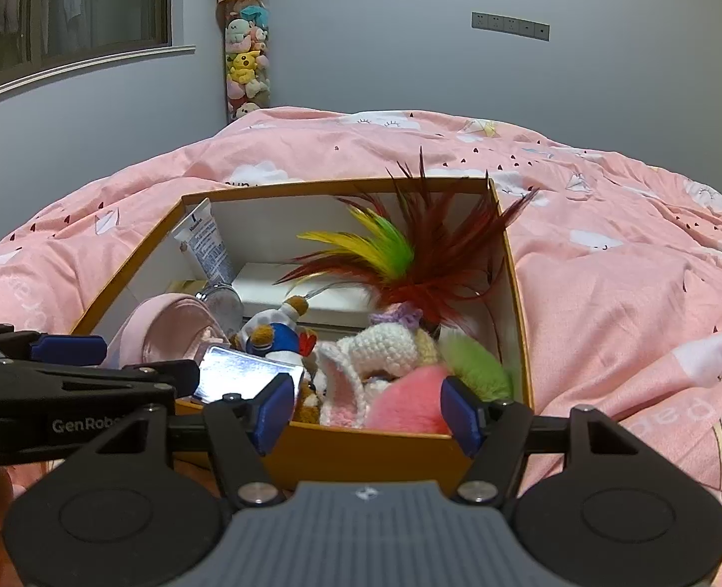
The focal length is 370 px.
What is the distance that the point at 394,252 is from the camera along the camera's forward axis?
269 mm

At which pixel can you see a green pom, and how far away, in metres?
(475,366), 0.177 metres

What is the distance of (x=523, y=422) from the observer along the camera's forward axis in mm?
81

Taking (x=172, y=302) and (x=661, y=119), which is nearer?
(x=172, y=302)

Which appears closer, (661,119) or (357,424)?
(357,424)

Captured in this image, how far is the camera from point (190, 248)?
0.31 meters

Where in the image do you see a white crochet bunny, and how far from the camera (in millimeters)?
(385,346), 214 millimeters

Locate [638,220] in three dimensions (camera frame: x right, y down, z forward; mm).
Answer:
(547, -145, 581)

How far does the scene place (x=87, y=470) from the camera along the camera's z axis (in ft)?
0.17

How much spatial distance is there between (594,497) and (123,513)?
0.08m

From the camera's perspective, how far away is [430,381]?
188 mm

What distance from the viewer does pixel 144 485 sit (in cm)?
5.2

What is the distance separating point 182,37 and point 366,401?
2156 mm

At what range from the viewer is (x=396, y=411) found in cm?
17.7

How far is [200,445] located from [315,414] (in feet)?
0.43

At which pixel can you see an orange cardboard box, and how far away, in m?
(375,451), 0.148 m

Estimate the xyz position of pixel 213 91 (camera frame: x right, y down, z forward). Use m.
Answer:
(-0.887, -1.204, 1.873)

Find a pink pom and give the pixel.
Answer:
(410,399)

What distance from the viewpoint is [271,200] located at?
325mm

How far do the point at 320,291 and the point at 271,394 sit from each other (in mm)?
224

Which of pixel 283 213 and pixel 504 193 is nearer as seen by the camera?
pixel 283 213

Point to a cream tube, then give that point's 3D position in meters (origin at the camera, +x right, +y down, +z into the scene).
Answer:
[206, 244], at (-0.147, -0.047, 0.332)
